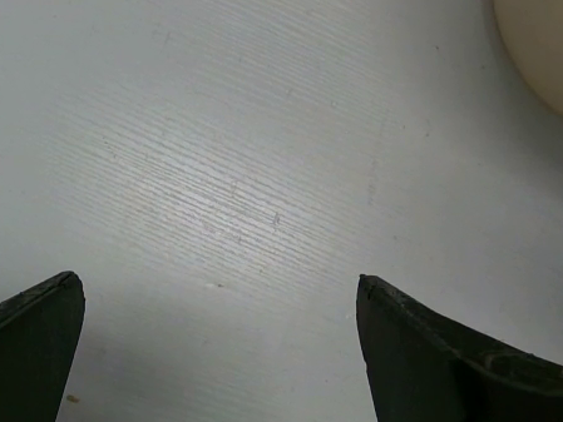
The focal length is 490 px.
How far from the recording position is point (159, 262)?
0.274 m

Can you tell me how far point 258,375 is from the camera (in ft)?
0.934

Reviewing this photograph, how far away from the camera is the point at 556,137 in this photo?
36.6cm

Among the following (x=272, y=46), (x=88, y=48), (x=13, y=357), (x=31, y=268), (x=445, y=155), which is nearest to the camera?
(x=13, y=357)

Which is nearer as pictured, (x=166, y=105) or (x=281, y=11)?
(x=166, y=105)

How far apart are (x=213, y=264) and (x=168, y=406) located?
0.084 m

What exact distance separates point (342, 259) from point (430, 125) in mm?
109

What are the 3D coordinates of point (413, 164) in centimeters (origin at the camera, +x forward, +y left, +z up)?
(32.9, -8.5, 3.0)

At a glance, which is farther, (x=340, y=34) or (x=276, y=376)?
(x=340, y=34)

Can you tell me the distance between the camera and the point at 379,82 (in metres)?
0.327

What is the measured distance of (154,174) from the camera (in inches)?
10.93

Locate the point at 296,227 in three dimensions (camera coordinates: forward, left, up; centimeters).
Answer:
(30.1, -0.9, -1.0)

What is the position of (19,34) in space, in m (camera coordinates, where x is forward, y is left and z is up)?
(0.263, 0.145, 0.098)

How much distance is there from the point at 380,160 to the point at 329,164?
3.5 centimetres

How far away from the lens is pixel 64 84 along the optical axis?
10.52 inches

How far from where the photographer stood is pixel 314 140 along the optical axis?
0.310m

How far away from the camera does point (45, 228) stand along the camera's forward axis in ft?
0.842

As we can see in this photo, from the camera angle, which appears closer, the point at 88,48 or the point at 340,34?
the point at 88,48

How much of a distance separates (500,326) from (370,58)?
0.197m

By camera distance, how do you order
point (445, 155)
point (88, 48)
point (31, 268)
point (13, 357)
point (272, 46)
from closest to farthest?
point (13, 357), point (31, 268), point (88, 48), point (272, 46), point (445, 155)

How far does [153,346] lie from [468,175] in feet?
0.758

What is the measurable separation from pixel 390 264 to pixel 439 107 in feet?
0.365

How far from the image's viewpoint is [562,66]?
321mm
